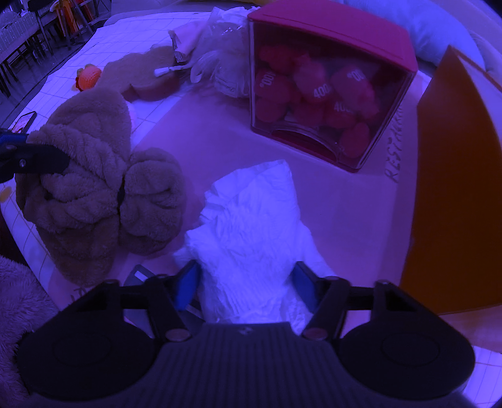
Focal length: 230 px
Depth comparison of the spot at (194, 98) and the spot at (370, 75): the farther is the spot at (194, 98).
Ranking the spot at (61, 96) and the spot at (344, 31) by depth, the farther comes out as the spot at (61, 96).
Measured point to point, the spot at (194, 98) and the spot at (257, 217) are 19.4 centimetres apart.
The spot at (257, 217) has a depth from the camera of 13.6 centimetres.
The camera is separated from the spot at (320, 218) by 18.8 centimetres.
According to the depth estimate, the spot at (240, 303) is 11.7 centimetres from the camera.
